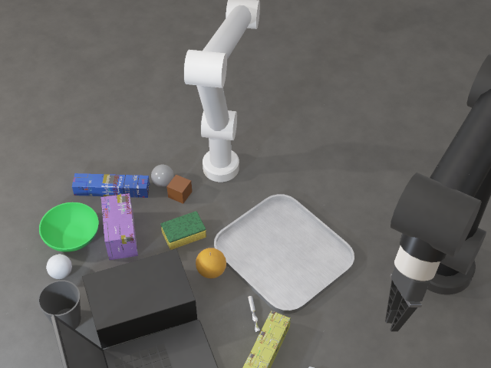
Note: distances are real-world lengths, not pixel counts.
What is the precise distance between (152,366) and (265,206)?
49.9 cm

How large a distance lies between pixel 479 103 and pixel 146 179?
2.844 feet

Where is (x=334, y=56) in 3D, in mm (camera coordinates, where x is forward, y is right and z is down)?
(2332, 258, -372)

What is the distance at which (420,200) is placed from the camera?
1.321m

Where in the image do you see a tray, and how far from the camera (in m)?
(284, 253), 1.885 m

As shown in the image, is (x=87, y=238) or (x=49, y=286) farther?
(x=87, y=238)

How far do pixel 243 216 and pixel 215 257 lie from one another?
17.3 centimetres

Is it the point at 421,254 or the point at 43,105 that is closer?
the point at 421,254

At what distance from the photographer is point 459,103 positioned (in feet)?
7.242

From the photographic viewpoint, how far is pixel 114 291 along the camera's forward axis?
5.665ft

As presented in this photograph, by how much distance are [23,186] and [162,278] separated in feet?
1.667

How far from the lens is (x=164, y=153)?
2091 millimetres

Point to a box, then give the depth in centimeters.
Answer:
(119, 226), 184.6 centimeters

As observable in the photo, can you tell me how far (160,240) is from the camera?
191.4 cm

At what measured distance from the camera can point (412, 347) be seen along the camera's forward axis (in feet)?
5.675

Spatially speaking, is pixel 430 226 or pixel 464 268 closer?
pixel 430 226

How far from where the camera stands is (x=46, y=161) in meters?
2.075

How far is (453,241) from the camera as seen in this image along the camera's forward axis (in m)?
1.304

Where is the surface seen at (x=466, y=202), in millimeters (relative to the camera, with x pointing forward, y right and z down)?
(1312, 361, 30)
